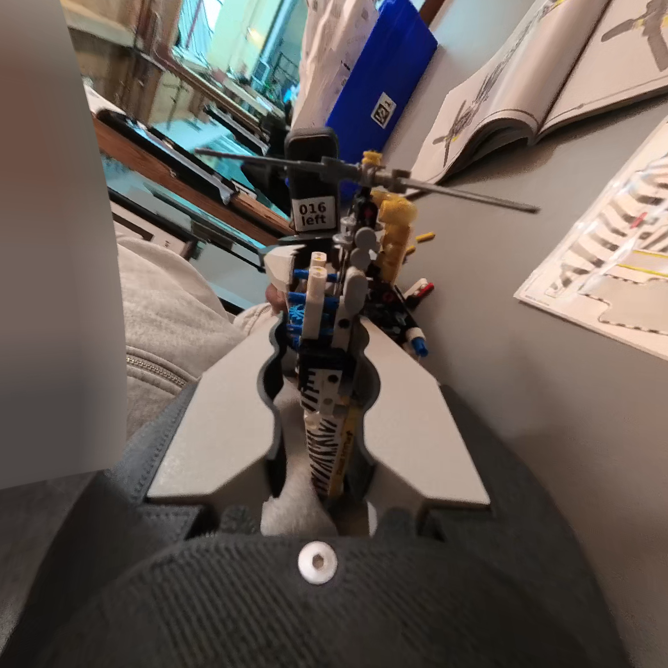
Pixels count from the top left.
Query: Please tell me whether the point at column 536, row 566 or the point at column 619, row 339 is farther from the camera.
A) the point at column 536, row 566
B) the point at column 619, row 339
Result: B) the point at column 619, row 339
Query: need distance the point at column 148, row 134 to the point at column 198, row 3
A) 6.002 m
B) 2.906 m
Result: A) 6.002 m
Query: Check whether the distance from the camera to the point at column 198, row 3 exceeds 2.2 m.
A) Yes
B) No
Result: A) Yes
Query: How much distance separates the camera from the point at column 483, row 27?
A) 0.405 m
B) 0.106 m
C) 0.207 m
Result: A) 0.405 m
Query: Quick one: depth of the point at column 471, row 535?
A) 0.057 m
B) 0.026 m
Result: A) 0.057 m
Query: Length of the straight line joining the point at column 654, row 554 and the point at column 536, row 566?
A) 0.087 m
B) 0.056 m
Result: A) 0.087 m
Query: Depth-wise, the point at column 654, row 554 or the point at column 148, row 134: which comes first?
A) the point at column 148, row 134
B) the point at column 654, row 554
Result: B) the point at column 654, row 554
